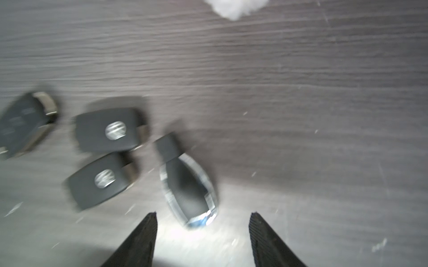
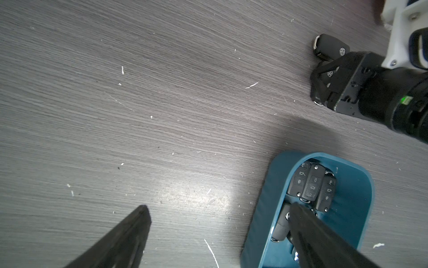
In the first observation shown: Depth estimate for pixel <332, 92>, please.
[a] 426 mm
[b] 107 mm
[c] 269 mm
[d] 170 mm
b
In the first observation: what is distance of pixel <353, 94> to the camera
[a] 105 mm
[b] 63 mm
a
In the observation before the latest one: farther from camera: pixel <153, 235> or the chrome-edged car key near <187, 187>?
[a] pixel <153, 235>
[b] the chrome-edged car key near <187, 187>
b
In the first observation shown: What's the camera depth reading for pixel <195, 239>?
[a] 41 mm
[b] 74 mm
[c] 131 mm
c
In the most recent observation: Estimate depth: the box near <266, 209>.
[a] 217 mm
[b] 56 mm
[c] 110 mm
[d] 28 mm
a
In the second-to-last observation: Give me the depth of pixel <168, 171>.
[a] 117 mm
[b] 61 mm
a
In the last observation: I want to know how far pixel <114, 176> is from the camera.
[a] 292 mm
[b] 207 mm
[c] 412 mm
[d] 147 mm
b
